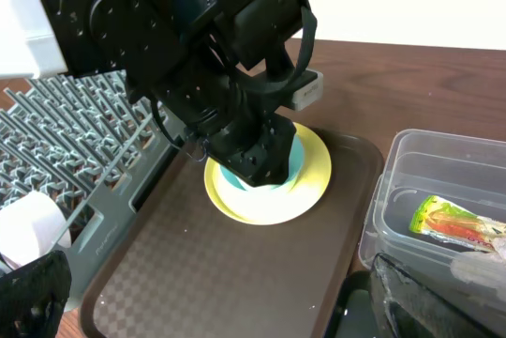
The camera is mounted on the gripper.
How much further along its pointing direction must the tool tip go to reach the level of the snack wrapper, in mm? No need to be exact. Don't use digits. two hundred ten millimetres
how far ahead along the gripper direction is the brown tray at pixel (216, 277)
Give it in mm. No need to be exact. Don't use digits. two hundred twenty-seven millimetres
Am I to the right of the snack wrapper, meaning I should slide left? nope
